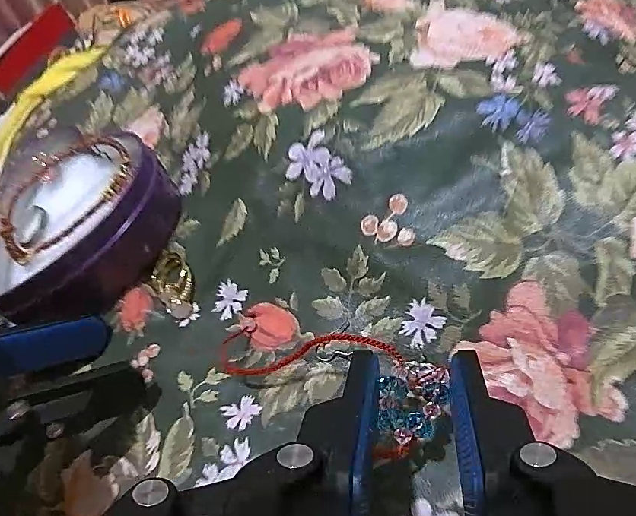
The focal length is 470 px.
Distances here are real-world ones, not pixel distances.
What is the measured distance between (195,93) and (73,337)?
0.451ft

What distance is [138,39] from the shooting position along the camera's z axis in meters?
0.303

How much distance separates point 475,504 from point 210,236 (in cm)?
14.9

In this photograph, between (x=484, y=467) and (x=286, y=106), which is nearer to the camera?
(x=484, y=467)

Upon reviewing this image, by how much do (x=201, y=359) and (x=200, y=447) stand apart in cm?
3.3

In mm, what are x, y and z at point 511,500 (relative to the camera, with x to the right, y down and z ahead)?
(30, 41, 66)

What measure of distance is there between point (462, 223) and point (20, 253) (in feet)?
0.637

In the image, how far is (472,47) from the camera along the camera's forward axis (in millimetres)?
187

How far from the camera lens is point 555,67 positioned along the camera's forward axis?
6.79 inches

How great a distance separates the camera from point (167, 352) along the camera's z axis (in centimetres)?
17.1

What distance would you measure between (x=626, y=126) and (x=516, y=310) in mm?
78

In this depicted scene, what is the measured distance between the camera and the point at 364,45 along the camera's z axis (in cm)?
20.1

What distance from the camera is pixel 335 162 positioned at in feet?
0.554

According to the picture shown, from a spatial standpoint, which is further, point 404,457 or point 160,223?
point 160,223

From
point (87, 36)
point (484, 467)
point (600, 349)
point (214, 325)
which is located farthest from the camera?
point (87, 36)

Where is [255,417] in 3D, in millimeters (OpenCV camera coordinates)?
(-22, 52, 148)

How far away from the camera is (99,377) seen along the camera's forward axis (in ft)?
0.463

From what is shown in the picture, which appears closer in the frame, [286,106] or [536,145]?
[536,145]

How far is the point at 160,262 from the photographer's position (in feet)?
0.644

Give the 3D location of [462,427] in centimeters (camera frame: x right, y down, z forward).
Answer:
(2.9, 3.5, 9.0)

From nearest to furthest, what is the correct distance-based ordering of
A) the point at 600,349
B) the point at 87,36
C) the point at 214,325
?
the point at 600,349 → the point at 214,325 → the point at 87,36

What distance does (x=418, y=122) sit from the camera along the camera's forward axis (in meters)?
0.162

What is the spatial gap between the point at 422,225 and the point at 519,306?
0.138 feet
